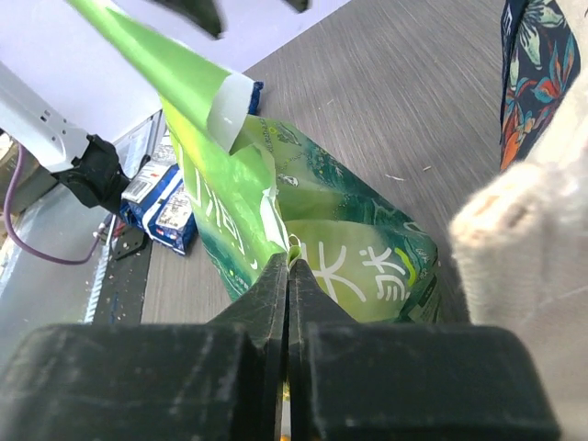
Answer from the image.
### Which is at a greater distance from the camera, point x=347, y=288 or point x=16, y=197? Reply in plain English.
Of point x=347, y=288 and point x=16, y=197, the more distant from the viewpoint is point x=16, y=197.

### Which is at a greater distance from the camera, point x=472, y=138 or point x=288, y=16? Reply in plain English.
Of point x=472, y=138 and point x=288, y=16, the more distant from the viewpoint is point x=288, y=16.

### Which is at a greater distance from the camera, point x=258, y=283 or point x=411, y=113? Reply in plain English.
Of point x=258, y=283 and point x=411, y=113, the more distant from the viewpoint is point x=411, y=113.

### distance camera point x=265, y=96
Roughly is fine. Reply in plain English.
Point x=265, y=96 has a depth from the camera of 611 mm.

